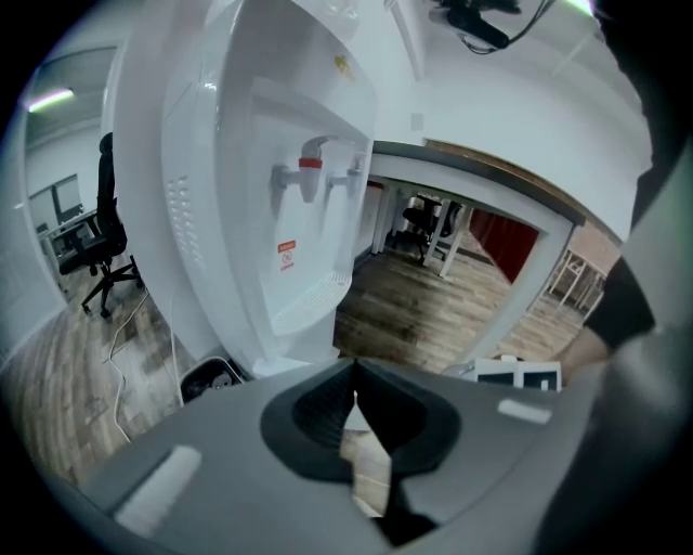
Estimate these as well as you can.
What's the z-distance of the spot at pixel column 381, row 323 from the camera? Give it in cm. 86.1 centimeters.
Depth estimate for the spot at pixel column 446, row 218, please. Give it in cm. 149.1 centimeters.
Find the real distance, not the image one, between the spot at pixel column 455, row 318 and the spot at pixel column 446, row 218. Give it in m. 1.070 meters.
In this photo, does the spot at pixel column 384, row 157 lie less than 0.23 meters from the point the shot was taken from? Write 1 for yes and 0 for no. 0
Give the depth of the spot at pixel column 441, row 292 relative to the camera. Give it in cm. 120.2 centimeters.
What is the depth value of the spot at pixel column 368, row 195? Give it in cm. 115.9 centimeters.
